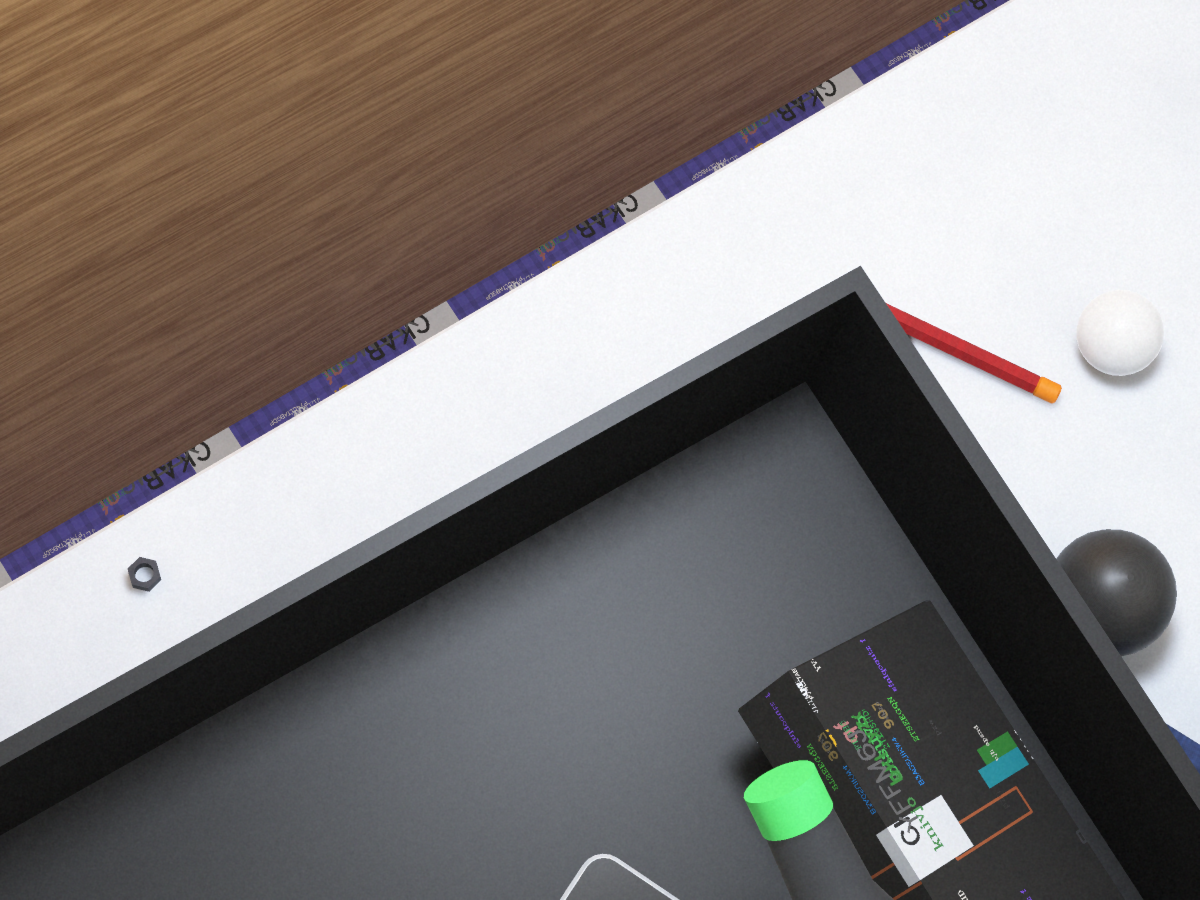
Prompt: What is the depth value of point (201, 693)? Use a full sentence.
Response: Relative to the camera, point (201, 693) sits at a depth of 39.2 inches.

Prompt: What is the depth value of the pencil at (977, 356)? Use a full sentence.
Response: Relative to the camera, the pencil at (977, 356) sits at a depth of 44.3 inches.

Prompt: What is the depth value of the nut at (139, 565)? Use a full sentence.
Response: Relative to the camera, the nut at (139, 565) sits at a depth of 41.8 inches.

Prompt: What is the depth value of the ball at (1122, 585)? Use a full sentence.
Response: Relative to the camera, the ball at (1122, 585) sits at a depth of 41.3 inches.

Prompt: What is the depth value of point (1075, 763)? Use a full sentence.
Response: Relative to the camera, point (1075, 763) sits at a depth of 41.5 inches.

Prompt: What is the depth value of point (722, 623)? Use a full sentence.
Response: Relative to the camera, point (722, 623) sits at a depth of 42.6 inches.

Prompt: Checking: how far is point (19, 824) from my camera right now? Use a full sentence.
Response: Along the camera's viewing axis, point (19, 824) is 40.3 inches out.

